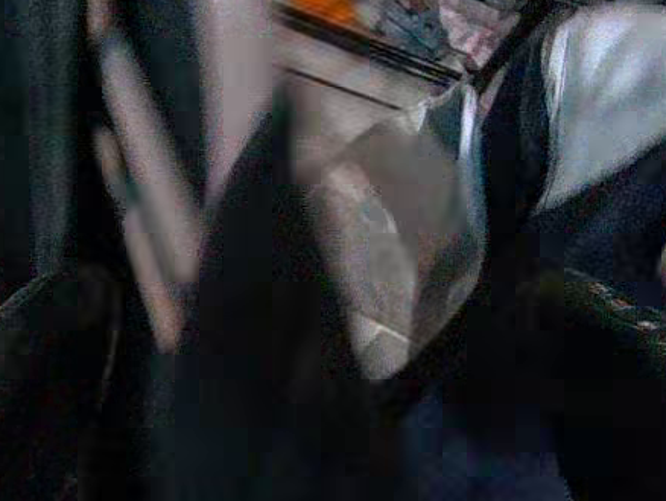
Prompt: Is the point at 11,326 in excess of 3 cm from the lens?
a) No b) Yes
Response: b

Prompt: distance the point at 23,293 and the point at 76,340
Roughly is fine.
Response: 1 cm.

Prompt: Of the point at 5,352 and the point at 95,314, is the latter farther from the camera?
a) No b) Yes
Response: b

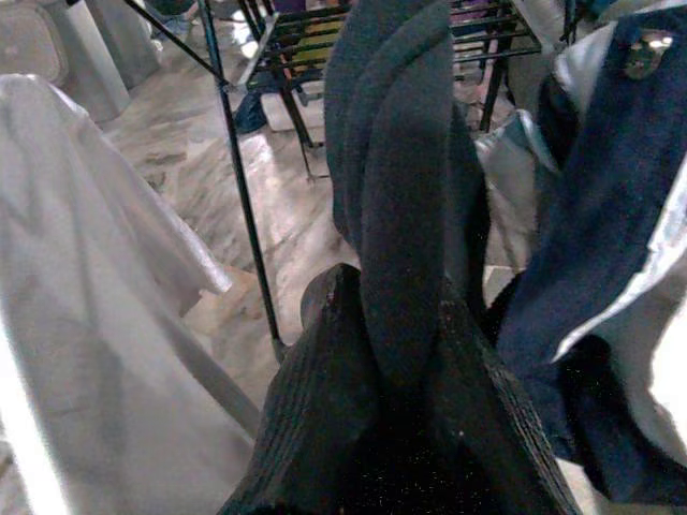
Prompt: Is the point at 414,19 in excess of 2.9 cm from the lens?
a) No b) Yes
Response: b

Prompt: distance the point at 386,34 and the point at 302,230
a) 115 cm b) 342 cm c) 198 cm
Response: a

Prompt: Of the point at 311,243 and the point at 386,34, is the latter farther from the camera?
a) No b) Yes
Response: a

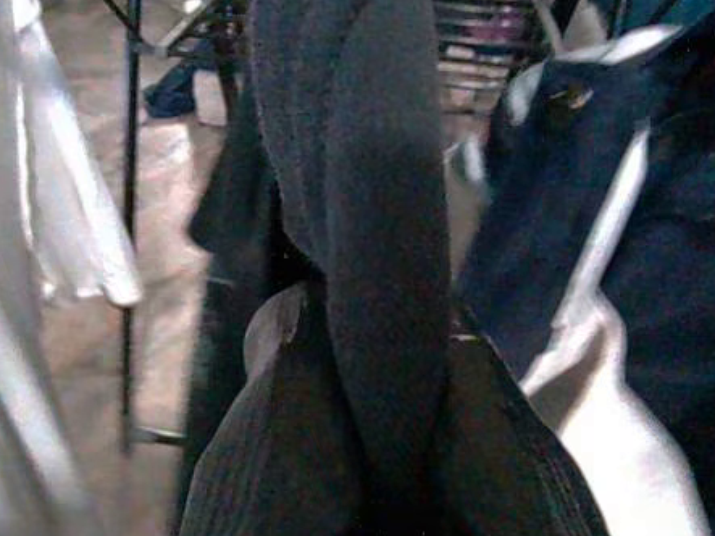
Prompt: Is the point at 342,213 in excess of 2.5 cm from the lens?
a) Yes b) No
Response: a

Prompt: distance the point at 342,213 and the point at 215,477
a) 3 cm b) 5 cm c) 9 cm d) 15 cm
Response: a

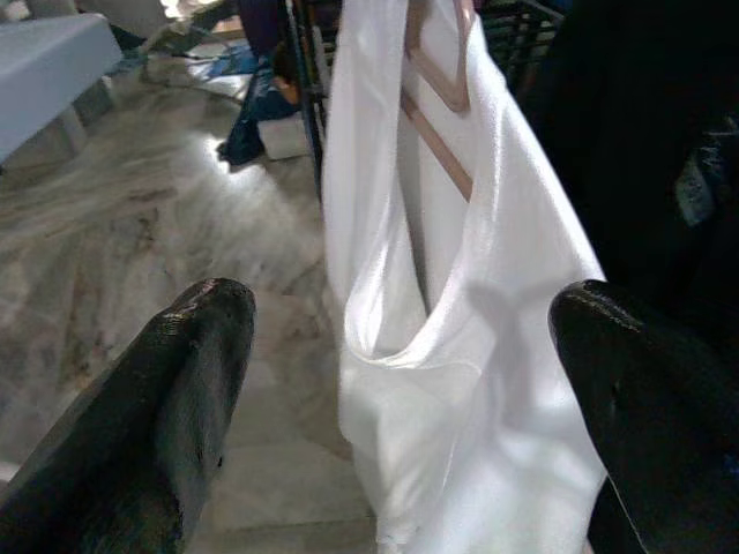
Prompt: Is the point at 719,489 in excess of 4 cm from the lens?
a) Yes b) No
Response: a

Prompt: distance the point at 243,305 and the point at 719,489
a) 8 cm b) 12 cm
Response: a

